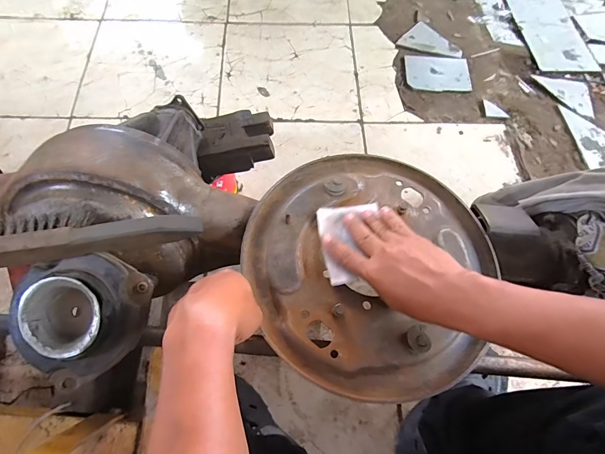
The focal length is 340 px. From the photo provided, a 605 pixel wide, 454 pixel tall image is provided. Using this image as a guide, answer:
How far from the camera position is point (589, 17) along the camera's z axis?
3.695 ft

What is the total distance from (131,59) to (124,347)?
0.89 m

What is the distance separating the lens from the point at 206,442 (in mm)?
205

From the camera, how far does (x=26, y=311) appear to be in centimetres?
30.8

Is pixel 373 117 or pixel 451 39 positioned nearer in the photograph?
pixel 373 117

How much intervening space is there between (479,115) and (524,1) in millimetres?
500

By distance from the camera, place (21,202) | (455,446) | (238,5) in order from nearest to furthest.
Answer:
(21,202) → (455,446) → (238,5)

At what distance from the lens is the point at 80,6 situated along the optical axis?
95.3 centimetres

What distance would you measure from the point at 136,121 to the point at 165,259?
225mm

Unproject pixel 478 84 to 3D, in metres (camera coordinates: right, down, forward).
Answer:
(0.504, -0.411, 1.015)

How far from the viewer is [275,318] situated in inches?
15.07

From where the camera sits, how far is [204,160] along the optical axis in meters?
0.63

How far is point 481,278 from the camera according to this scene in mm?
309

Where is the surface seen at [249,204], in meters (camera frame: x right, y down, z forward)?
(-0.071, -0.029, 0.442)

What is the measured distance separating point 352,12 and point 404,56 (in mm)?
229

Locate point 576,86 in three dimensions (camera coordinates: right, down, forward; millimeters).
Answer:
(776, -400, 1018)

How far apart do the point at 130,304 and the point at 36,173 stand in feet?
0.57

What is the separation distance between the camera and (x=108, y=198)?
0.36m

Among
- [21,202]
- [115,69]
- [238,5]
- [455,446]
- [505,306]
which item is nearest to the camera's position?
[505,306]

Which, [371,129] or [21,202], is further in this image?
[371,129]

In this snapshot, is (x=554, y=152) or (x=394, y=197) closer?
(x=394, y=197)

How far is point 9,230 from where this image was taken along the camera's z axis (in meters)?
0.32

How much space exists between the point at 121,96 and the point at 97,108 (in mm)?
70
